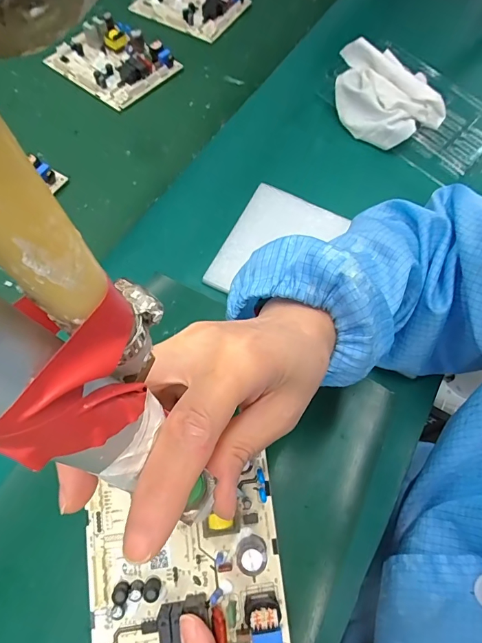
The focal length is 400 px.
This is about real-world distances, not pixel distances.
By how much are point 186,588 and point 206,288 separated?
0.839ft

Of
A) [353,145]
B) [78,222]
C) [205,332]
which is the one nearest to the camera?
[205,332]

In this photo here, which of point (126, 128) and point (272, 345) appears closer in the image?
point (272, 345)

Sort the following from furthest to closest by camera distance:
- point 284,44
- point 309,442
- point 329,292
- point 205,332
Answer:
point 284,44, point 309,442, point 329,292, point 205,332

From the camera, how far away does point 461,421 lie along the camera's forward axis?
27.8 centimetres

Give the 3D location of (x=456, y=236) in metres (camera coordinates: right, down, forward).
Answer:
(0.156, -0.060, 0.287)

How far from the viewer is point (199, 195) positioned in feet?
1.484

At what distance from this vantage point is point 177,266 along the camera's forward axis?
41.6cm

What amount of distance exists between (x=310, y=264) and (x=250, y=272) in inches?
1.63

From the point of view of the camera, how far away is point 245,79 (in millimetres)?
566

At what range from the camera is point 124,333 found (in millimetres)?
107

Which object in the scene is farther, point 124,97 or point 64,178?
point 124,97

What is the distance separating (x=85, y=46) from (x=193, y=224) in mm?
345

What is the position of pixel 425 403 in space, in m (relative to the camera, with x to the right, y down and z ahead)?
(0.169, 0.076, 0.353)

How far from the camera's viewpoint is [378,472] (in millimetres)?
323

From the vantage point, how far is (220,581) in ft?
0.776

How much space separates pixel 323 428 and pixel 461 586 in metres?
0.152

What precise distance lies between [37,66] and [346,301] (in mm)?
590

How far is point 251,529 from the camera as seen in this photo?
0.244 meters

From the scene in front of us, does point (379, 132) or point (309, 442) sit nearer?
point (309, 442)

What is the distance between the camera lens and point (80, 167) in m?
0.482

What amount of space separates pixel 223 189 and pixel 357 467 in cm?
33.0

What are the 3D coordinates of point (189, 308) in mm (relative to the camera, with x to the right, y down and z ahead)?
(-49, -11, 386)
